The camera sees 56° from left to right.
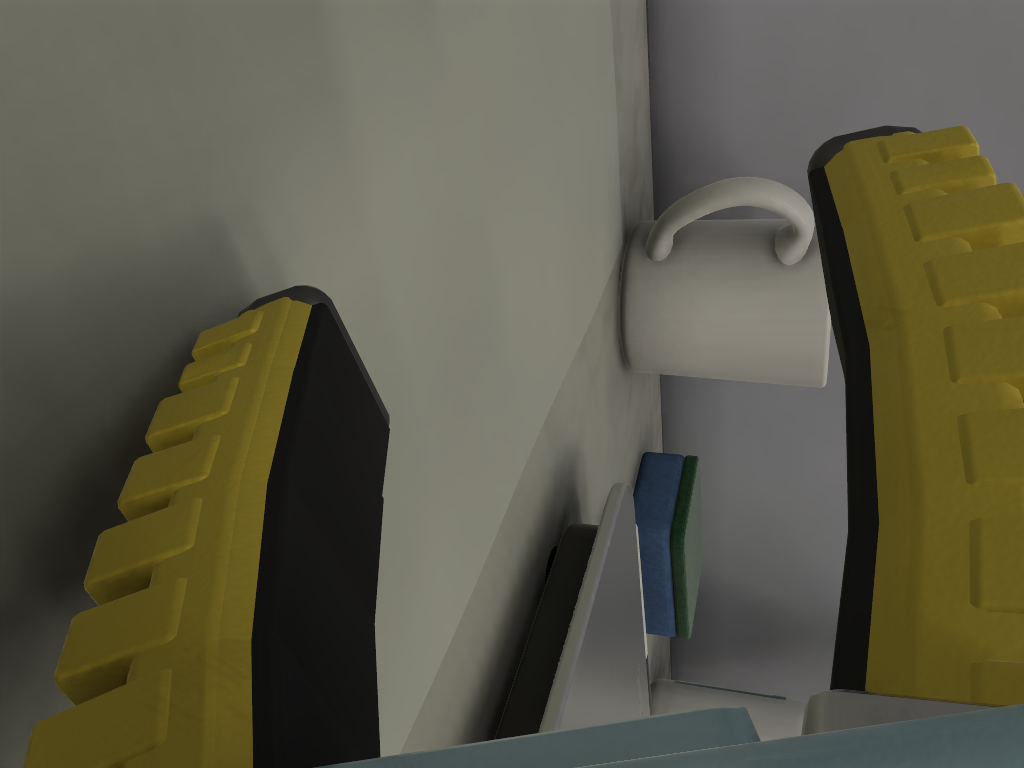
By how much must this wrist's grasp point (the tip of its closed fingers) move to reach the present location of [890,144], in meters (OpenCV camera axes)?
(0.037, -0.019, -0.022)

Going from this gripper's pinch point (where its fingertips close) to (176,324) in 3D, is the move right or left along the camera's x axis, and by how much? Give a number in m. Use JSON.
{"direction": "left", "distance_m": 0.059}

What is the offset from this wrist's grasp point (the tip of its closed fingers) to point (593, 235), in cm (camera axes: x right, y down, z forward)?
(2.4, -5.1, 25.6)

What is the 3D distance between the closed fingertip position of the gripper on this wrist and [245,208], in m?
0.06

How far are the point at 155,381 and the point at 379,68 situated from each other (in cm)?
9.3

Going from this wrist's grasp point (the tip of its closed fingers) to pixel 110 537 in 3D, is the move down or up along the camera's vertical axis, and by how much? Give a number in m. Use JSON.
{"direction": "down", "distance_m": 0.027}

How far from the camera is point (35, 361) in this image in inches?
4.57

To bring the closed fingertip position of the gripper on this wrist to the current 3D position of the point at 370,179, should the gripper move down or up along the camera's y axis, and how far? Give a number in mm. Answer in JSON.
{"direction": "up", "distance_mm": 32}

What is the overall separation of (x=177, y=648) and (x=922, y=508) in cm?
6.4

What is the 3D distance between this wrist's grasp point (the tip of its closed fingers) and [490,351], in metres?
0.14

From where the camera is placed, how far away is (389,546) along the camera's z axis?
219mm

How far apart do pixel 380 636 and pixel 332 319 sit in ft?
0.33

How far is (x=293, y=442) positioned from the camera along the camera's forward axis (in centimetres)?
11.2

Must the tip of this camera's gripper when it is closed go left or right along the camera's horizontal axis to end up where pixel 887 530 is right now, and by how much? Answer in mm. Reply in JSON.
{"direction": "right", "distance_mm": 19}

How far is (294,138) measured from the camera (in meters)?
0.17

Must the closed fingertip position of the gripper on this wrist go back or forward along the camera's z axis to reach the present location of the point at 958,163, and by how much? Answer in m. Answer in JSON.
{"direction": "back", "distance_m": 0.030}

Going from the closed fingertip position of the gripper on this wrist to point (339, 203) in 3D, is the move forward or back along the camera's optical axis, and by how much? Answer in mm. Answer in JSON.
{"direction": "forward", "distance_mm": 47}

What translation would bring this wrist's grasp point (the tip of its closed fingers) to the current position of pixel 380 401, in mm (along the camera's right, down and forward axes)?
(-31, 13, 14)

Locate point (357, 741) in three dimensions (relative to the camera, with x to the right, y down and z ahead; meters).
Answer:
(-0.016, 0.037, 0.098)

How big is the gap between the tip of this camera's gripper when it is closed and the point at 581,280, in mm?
243
